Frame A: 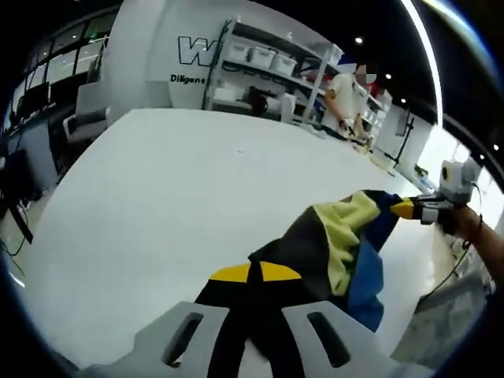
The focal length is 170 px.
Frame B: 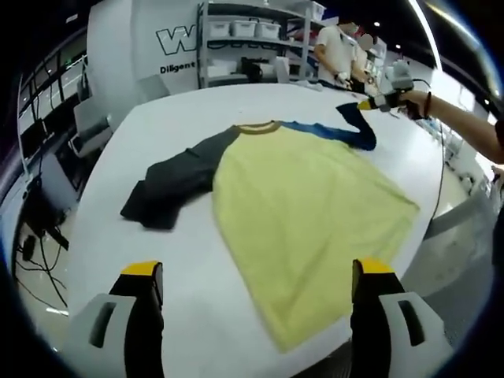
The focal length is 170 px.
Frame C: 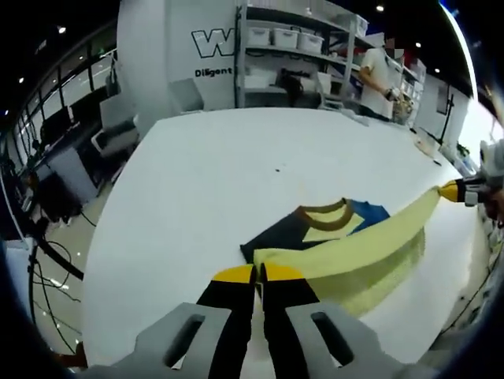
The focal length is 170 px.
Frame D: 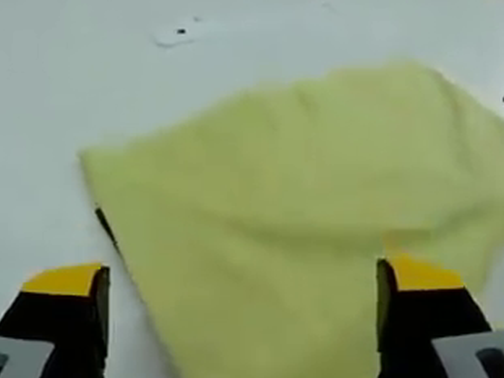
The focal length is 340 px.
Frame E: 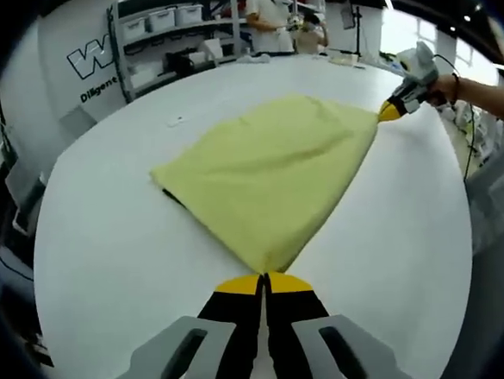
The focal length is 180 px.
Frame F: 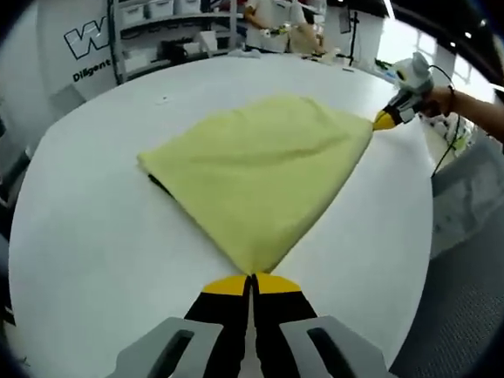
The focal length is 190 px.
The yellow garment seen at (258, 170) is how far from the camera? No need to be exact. 0.19 m
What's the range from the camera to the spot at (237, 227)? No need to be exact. 0.15 m
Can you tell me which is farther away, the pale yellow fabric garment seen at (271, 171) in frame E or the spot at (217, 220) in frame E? the pale yellow fabric garment seen at (271, 171) in frame E
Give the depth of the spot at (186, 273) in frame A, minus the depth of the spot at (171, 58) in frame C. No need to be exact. -1.39 m
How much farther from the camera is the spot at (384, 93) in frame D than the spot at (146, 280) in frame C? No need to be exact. 0.09 m
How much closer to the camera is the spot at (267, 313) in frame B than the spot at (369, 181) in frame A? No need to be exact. 0.51 m
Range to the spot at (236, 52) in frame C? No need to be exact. 1.79 m
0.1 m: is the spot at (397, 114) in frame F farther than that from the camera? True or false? true
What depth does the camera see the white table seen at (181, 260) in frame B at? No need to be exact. 0.17 m
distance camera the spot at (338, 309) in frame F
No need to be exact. 0.11 m
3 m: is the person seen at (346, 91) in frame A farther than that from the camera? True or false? false
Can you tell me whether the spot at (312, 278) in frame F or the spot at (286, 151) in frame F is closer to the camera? the spot at (312, 278) in frame F
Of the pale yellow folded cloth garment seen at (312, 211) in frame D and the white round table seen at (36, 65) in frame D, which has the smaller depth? the pale yellow folded cloth garment
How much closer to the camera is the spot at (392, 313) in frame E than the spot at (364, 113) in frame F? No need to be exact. 0.29 m
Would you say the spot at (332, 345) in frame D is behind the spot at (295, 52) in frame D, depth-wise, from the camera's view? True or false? false
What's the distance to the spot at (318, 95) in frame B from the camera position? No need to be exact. 0.85 m
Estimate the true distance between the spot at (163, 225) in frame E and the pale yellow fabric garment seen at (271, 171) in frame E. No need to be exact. 0.13 m
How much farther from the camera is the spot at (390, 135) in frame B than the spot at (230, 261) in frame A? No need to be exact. 0.32 m
